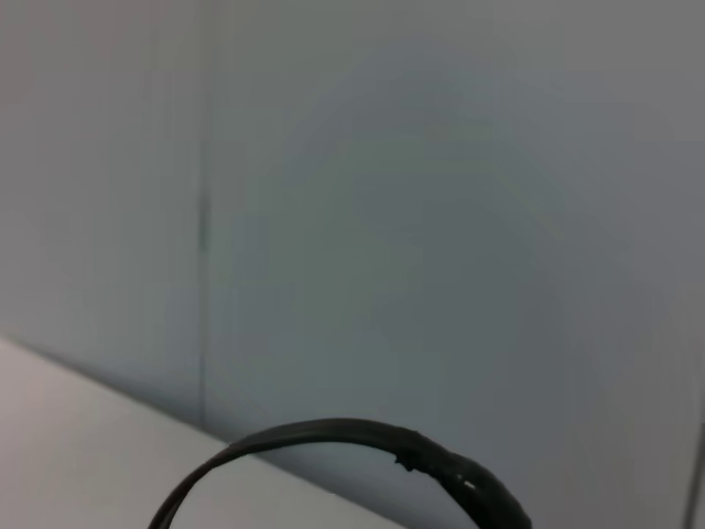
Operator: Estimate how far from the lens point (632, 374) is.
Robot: The camera is 357mm from point (632, 374).
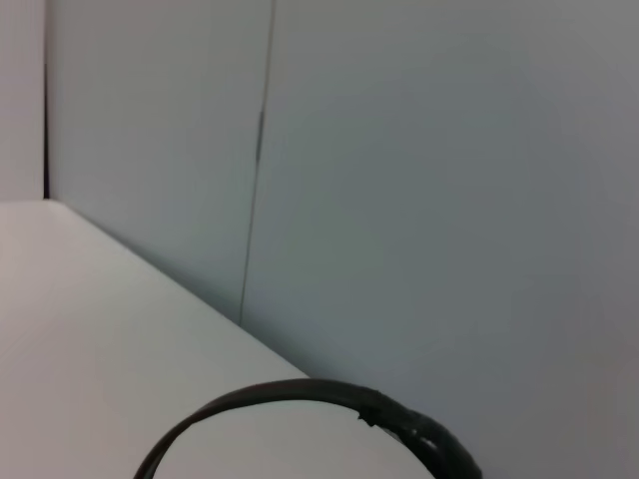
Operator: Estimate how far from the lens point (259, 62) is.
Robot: The camera is 507mm from point (259, 62).
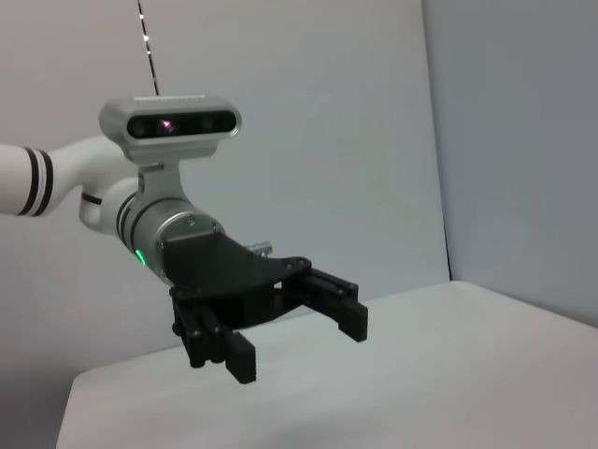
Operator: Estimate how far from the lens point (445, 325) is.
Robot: The camera is 728mm from point (445, 325).
